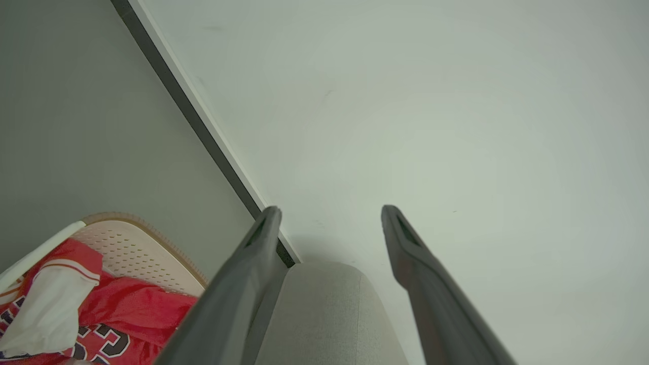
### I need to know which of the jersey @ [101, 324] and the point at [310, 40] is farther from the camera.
the point at [310, 40]

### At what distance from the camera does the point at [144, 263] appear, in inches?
around 15.6 inches

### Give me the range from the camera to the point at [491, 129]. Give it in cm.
around 54.3 centimetres

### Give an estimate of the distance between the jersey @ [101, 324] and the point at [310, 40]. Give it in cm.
around 61.1 centimetres

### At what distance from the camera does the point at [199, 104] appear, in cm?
around 61.0 centimetres

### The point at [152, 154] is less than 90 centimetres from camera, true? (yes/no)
yes

